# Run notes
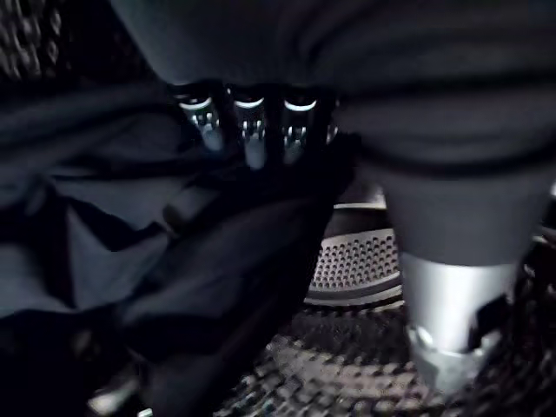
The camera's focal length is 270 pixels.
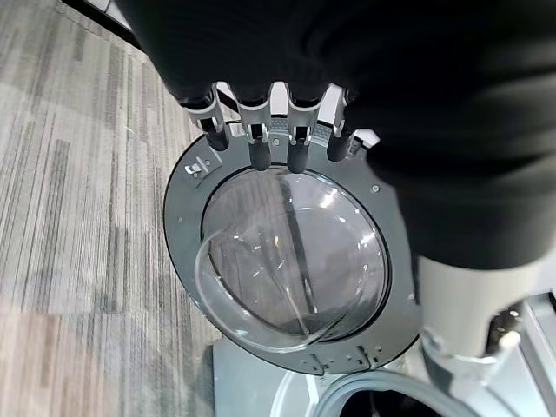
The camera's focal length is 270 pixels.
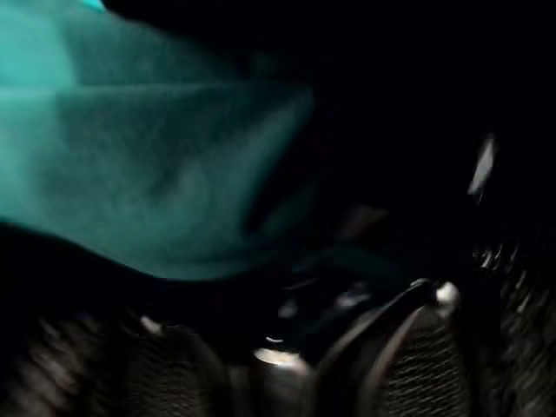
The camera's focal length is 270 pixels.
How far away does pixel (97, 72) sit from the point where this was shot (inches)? 2.2 inches
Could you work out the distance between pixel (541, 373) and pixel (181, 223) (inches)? 3.6 inches
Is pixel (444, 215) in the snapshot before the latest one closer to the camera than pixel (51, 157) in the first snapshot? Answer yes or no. yes
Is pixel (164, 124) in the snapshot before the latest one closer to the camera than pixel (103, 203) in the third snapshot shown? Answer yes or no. no
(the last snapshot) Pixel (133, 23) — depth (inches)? 2.1 inches
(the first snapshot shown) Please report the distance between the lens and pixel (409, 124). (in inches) 2.6 inches
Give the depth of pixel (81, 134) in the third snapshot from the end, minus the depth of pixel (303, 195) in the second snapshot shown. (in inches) -9.7 inches
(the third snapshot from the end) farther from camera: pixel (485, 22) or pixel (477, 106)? pixel (477, 106)
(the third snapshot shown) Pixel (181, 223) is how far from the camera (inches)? 2.3 inches
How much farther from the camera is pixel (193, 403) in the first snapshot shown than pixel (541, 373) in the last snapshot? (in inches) 1.7 inches
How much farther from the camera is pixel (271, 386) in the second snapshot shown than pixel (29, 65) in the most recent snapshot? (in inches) 19.2 inches
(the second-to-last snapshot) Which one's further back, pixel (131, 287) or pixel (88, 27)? pixel (88, 27)
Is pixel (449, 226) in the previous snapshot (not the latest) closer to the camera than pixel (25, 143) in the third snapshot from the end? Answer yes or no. yes
